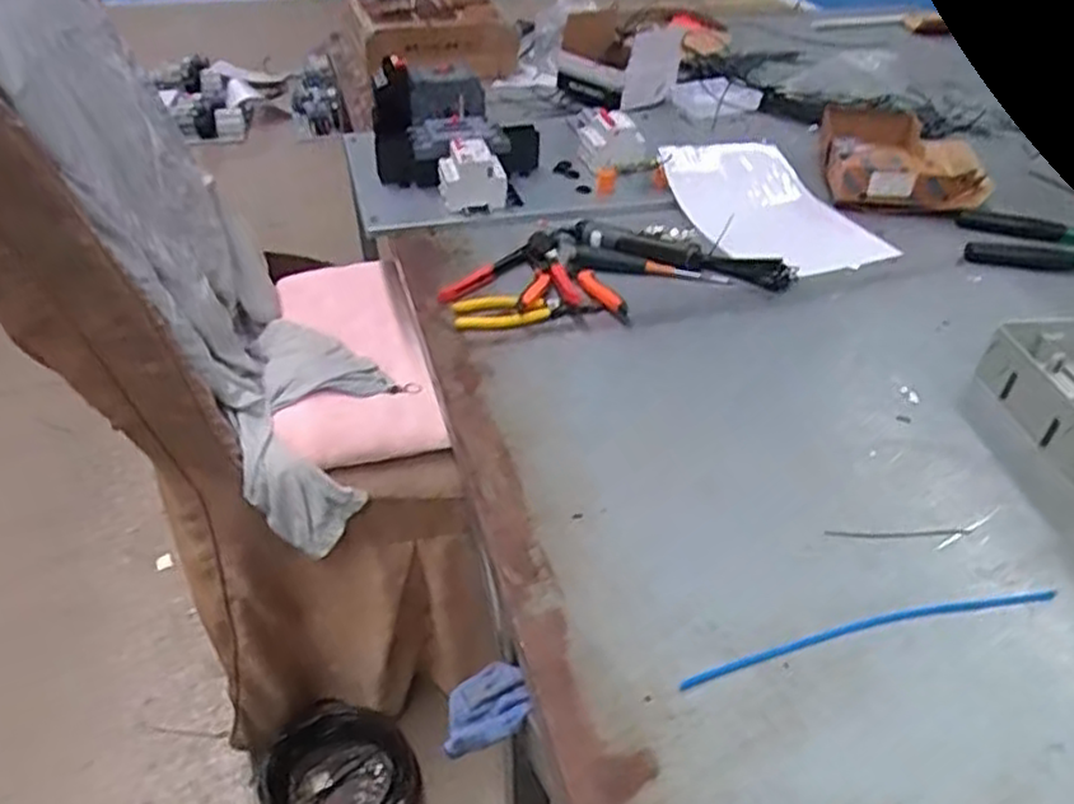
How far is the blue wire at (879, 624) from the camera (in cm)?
56.5
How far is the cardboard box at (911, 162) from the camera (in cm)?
115.7
